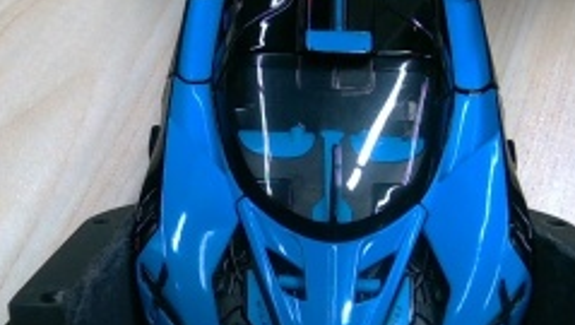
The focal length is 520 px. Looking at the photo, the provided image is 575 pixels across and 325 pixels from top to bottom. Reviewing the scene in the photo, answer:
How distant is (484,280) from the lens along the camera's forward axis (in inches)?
3.01

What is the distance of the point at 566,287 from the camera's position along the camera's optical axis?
0.072m

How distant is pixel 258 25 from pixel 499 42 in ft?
0.247

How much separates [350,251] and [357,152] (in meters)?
0.017

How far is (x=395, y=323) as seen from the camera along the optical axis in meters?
0.076

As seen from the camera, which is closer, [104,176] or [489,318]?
[489,318]

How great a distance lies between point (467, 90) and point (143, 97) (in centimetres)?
7.6

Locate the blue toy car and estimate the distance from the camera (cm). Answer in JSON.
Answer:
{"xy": [330, 241], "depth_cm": 7.8}

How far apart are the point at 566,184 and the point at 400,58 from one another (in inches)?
2.20

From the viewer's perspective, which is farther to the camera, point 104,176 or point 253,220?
point 104,176

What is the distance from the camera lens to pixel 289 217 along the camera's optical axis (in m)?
0.080

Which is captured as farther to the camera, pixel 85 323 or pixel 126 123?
pixel 126 123

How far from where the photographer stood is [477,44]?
95 millimetres

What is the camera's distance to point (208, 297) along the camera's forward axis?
7.6cm

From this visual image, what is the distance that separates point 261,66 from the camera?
91 millimetres

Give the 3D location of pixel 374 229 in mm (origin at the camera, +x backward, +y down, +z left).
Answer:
(-79, 10, -13)

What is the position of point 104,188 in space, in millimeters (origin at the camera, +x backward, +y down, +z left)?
(-116, 6, 41)

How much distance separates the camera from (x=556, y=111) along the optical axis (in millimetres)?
128
